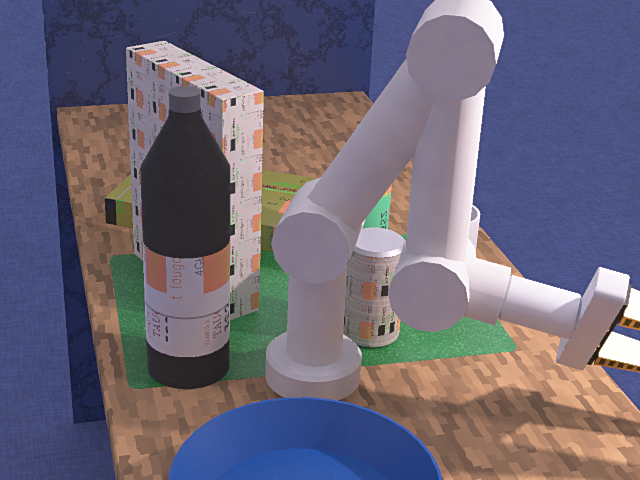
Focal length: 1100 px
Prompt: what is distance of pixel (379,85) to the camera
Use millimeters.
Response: 3943

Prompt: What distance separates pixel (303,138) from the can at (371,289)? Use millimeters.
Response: 620

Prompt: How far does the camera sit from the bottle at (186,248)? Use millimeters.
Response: 1069

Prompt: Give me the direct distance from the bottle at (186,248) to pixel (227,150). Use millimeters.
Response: 145

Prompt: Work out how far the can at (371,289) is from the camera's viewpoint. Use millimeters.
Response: 1190

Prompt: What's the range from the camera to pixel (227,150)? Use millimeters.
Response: 1166

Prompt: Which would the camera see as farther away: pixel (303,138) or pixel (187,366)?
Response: pixel (303,138)

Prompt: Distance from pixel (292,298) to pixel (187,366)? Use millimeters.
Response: 132

